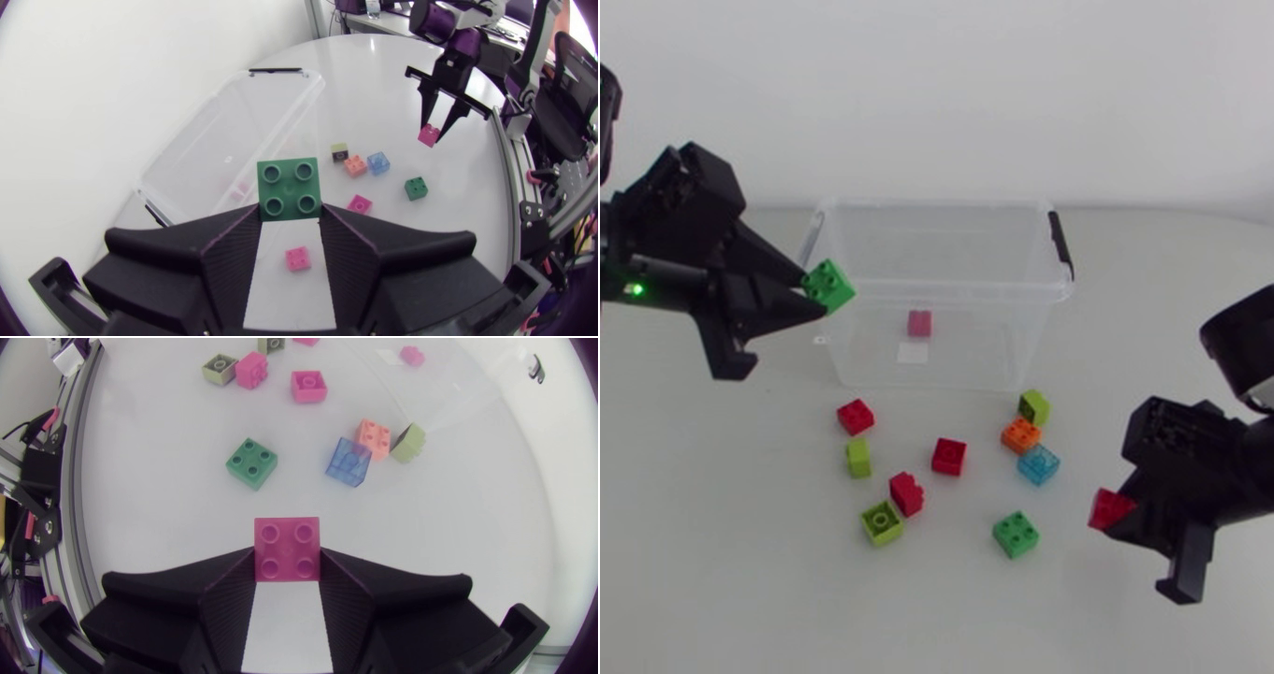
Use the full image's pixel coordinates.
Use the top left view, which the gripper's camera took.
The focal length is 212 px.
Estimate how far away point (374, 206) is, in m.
0.320
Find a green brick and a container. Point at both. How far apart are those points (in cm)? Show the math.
Green brick: at (287, 189), depth ≈ 10.5 cm
Container: at (202, 149), depth ≈ 34.5 cm
Gap in the image plane ≈ 15.3 cm
Depth gap = 34.5 − 10.5 = 24.0 cm
Total distance = √(gap in the image plane² + depth gap²) = √(15.3² + 24.0²) = 28.5 cm
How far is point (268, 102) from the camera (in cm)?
39.0
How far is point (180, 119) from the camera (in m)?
0.627
